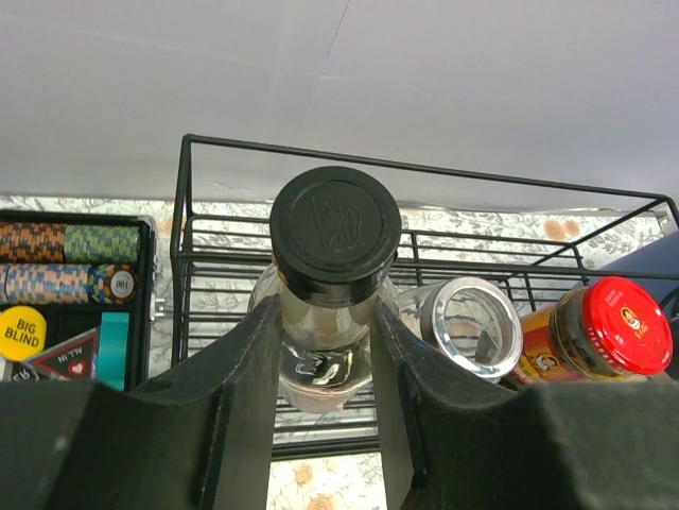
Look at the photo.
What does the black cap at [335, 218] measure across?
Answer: 31 millimeters
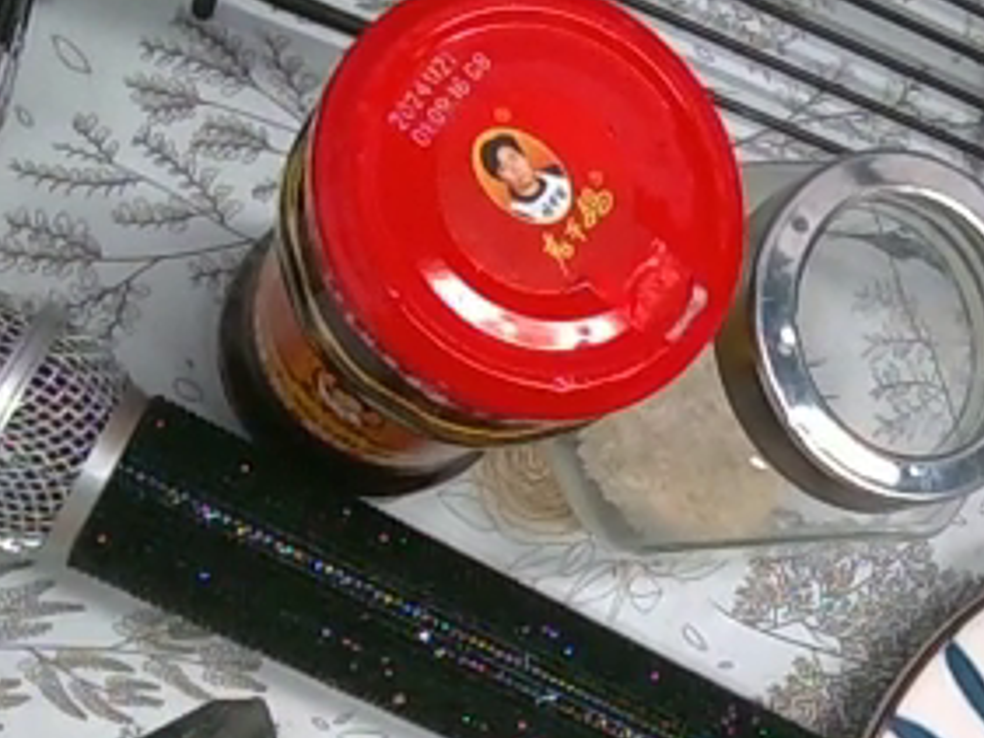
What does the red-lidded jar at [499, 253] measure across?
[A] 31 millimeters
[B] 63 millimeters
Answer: B
